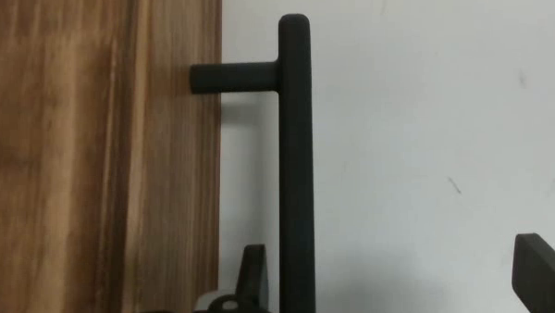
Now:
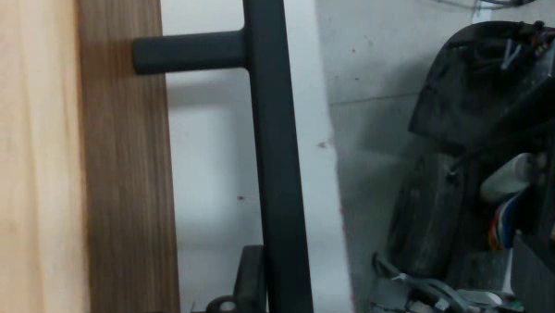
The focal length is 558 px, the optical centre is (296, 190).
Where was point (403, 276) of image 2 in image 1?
out of view
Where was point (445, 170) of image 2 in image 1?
out of view
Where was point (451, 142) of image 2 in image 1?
out of view
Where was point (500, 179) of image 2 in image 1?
out of view
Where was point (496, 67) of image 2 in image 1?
out of view
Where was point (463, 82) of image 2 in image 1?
out of view
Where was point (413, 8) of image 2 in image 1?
out of view
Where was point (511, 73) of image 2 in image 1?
out of view
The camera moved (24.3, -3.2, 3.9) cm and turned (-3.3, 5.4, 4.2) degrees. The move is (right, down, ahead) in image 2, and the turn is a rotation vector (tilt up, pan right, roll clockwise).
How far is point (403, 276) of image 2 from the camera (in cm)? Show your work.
In image 1: out of view, so can't triangulate
Estimated depth: about 68.2 cm
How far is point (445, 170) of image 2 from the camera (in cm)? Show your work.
In image 1: out of view, so can't triangulate
Estimated depth: about 63.3 cm
